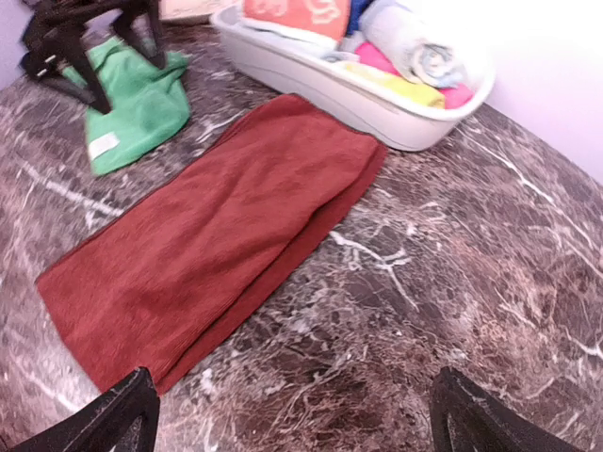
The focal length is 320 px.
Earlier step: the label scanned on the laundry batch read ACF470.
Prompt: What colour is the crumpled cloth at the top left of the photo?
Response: The crumpled cloth at the top left is green.

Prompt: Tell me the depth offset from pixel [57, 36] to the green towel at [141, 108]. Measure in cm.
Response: ~19.2 cm.

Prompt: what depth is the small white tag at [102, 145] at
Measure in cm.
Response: ~31.3 cm.

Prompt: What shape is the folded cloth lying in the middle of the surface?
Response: A long rectangle

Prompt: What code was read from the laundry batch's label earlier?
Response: The laundry batch's label read ACF470.

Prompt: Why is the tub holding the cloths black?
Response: The tub isn't black; it is white.

